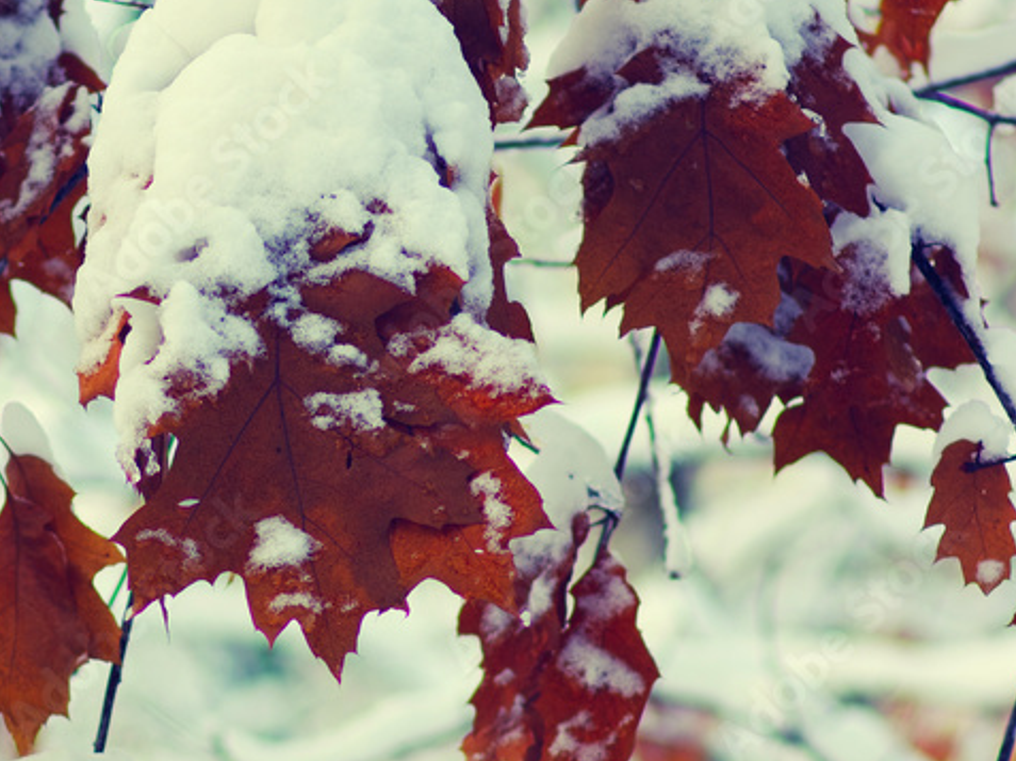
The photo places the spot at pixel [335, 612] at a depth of 50.5 centimeters.
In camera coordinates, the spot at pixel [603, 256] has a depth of 59.9 centimeters.
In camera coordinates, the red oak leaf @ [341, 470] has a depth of 50.0 centimeters.
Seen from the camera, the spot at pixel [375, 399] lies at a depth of 49.5 centimeters.
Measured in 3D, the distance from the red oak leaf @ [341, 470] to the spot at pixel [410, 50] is 10.7 centimeters.
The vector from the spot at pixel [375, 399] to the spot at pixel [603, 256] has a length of 13.5 centimeters.
